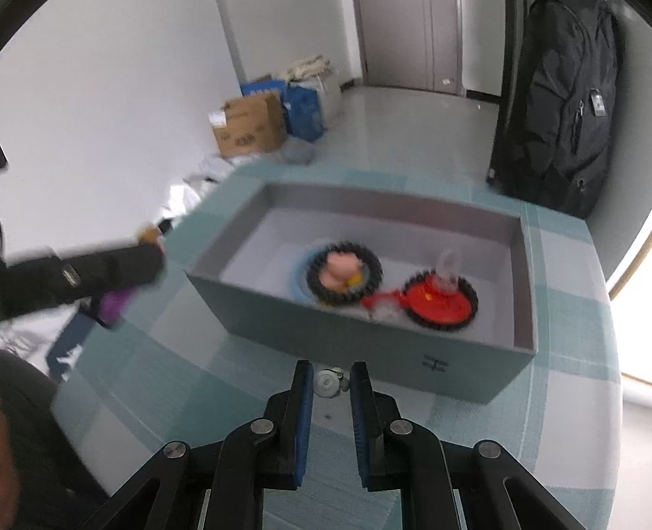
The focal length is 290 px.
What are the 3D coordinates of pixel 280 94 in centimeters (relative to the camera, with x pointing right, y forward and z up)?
(-20.3, 111.9, 76.5)

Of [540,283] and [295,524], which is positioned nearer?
[295,524]

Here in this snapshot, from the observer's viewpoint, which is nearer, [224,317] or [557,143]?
[224,317]

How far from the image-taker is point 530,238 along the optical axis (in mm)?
215

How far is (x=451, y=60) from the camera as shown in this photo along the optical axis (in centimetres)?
170.7

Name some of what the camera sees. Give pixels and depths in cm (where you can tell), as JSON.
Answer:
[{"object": "black beaded bracelet", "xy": [344, 270]}, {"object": "small white ring", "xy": [326, 384]}, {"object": "grey box", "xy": [326, 331], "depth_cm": 13.2}]

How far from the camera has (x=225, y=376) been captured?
0.171 meters

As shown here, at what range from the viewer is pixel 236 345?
187mm

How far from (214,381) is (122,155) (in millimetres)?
1007

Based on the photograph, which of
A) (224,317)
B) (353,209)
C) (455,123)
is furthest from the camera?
(455,123)

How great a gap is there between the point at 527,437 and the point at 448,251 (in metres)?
0.132

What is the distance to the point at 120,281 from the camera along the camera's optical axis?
0.265ft

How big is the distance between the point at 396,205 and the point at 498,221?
0.217ft

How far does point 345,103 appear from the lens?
6.087ft

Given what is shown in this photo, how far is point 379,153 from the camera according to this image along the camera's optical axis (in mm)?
1242

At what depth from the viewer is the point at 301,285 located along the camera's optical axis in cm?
20.8

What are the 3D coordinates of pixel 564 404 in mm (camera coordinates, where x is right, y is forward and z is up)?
(148, 116, -81)

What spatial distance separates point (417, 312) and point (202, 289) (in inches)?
5.09
